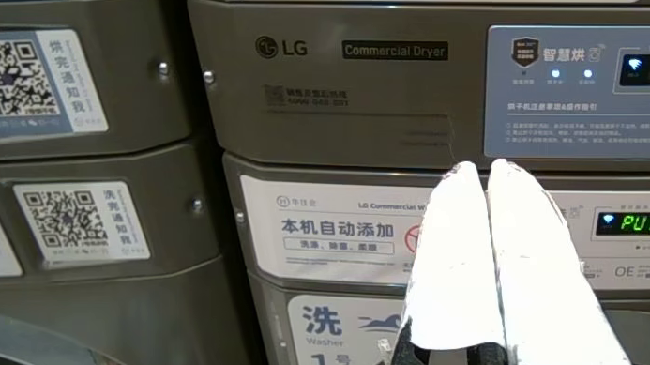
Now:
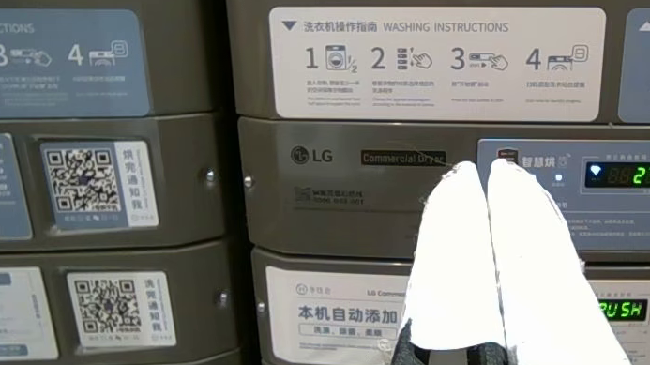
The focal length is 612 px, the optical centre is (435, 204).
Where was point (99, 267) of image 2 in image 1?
[48, 178]
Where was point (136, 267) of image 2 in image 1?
[91, 177]
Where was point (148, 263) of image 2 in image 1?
[104, 172]
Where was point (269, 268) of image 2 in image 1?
[244, 178]
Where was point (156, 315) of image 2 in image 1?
[123, 228]
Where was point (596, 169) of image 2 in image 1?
[635, 63]
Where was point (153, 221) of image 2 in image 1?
[101, 126]
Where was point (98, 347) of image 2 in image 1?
[64, 261]
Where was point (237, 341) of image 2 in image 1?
[219, 248]
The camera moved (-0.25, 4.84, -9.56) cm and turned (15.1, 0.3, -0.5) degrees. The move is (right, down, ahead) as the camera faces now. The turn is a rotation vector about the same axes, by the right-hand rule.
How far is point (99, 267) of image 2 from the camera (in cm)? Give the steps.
Same point in image 1: (48, 178)
Lens distortion: small
Without the rotation = (48, 178) rotated by (-15.1, -0.3, 0.5) degrees = (34, 338)
Parallax in y = 338 − 267 = 71 px
Pixels from centre = 338 − 204 = 134 px
Depth = (focal length × move down − pixels from centre × move ahead) ÷ parallax = (612 × 4.84 − 134 × (-9.56)) ÷ 71 = (2962.08 − (-1281.04)) ÷ 71 = 4243.12 ÷ 71 = 59.8 cm
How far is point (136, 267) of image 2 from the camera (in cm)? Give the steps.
Same point in image 1: (91, 177)
Lens distortion: small
Without the rotation = (91, 177) rotated by (-15.1, -0.3, 0.5) degrees = (78, 338)
Parallax in y = 338 − 267 = 71 px
Pixels from centre = 338 − 204 = 134 px
Depth = (focal length × move down − pixels from centre × move ahead) ÷ parallax = (612 × 4.84 − 134 × (-9.56)) ÷ 71 = (2962.08 − (-1281.04)) ÷ 71 = 4243.12 ÷ 71 = 59.8 cm
